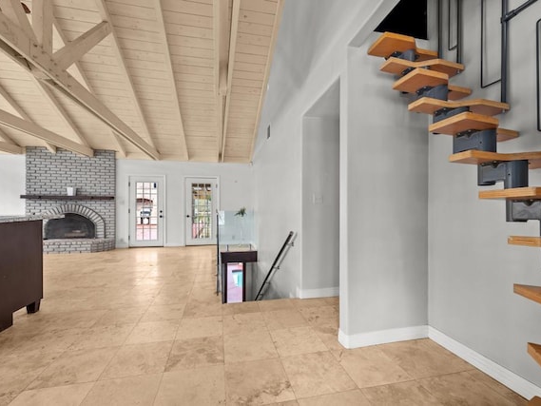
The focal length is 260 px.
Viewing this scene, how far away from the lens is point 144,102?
4.94 meters

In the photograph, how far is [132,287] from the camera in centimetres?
369

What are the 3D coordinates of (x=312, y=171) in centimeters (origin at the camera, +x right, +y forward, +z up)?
(49, 303, 37)

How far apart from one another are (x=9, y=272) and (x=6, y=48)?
2076mm

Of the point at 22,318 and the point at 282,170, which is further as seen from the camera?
the point at 282,170

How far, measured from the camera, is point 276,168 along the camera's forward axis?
457cm

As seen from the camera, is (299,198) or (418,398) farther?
(299,198)

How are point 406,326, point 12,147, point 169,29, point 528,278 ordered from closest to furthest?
point 528,278, point 406,326, point 169,29, point 12,147

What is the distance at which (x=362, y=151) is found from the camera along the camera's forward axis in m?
2.00

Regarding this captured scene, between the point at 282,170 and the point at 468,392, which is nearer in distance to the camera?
the point at 468,392

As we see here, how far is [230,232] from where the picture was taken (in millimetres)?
5995

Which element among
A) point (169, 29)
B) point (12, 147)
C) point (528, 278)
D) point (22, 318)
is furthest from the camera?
point (12, 147)

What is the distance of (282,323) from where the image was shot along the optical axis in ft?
7.81

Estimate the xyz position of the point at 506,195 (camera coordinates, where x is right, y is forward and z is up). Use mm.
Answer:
(1031, 1128, 34)

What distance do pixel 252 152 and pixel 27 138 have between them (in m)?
5.67

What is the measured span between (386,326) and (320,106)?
2156mm

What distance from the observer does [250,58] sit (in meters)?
3.84

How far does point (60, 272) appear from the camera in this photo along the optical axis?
4.58m

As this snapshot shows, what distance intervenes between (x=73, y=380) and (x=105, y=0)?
3.81 meters

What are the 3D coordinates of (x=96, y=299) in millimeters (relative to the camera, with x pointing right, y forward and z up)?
(-2158, 3190, -1189)

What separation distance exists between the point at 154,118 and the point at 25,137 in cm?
373

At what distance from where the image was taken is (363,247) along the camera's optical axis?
6.57 ft

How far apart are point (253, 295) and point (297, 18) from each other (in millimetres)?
5593
